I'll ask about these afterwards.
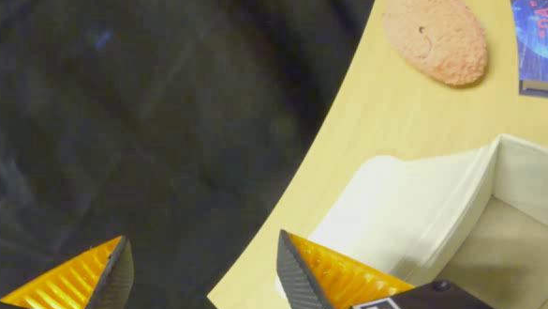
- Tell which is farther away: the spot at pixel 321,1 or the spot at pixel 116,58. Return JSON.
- {"result": "spot at pixel 321,1"}
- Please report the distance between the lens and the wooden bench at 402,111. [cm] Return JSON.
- {"result_cm": 44.6}
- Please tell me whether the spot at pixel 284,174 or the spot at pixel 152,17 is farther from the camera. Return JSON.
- {"result": "spot at pixel 284,174"}
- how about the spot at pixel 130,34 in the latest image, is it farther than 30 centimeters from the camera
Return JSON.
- {"result": true}
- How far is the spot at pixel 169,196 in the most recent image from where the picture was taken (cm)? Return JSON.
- {"result_cm": 55.9}
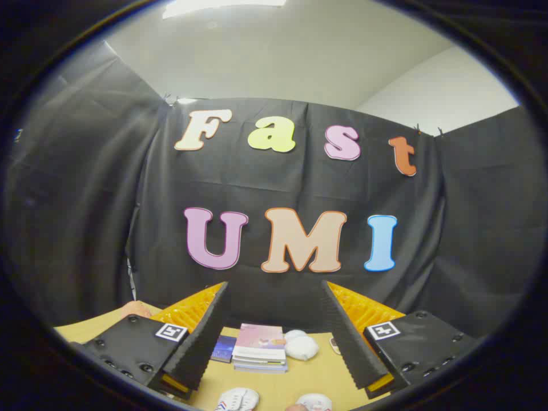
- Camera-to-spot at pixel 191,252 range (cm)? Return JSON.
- {"result_cm": 78.6}
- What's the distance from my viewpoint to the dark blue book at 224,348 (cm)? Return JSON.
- {"result_cm": 43.9}
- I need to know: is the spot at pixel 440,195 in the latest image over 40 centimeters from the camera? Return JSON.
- {"result": true}
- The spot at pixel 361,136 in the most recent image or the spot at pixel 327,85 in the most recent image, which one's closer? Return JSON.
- {"result": "spot at pixel 361,136 in the most recent image"}
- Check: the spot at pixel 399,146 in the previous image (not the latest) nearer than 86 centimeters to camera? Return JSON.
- {"result": true}
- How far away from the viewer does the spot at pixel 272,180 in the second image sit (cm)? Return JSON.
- {"result_cm": 85.5}
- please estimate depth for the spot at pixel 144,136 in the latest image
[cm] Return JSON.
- {"result_cm": 83.9}
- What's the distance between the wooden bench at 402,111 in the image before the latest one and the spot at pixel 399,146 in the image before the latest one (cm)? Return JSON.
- {"result_cm": 6.6}
